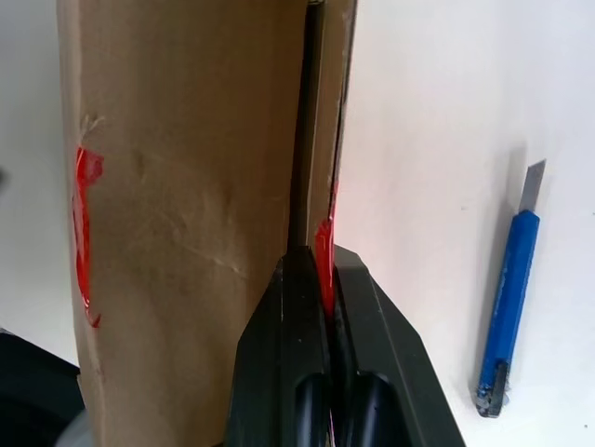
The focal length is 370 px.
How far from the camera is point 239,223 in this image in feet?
0.352

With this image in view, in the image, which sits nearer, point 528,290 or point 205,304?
point 205,304

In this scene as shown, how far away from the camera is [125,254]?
97 millimetres

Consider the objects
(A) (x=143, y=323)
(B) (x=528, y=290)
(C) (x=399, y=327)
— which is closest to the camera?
(C) (x=399, y=327)

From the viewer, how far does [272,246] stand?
0.107 m

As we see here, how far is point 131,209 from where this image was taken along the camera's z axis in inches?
3.80

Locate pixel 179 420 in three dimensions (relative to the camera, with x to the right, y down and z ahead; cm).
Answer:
(-2.9, 5.2, 9.7)

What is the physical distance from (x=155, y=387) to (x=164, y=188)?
53 mm

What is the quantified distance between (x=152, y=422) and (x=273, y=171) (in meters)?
0.076

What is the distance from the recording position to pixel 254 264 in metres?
0.106

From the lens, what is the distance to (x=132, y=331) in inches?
3.80

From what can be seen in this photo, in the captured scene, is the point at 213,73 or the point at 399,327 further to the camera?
the point at 213,73

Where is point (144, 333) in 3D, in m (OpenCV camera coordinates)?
(-0.038, 0.029, 0.097)

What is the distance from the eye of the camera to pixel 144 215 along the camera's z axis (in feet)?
0.322

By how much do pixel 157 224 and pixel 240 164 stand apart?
1.13 inches

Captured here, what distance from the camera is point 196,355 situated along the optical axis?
0.100m

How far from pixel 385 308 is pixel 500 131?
166 mm
